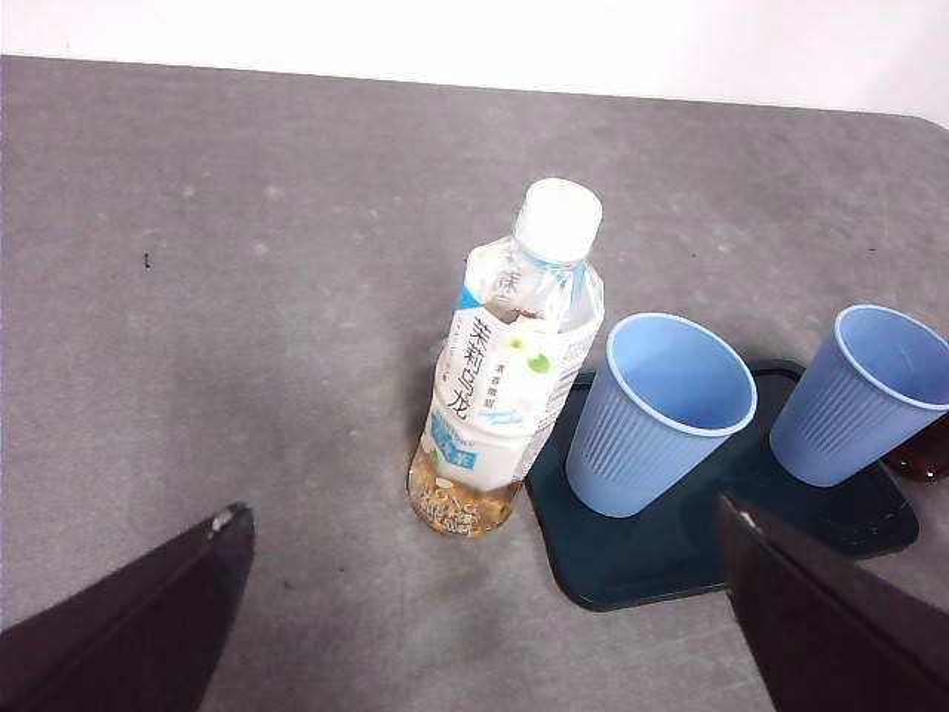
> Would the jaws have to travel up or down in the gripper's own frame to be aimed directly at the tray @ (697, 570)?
Down.
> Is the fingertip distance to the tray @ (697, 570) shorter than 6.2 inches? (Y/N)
N.
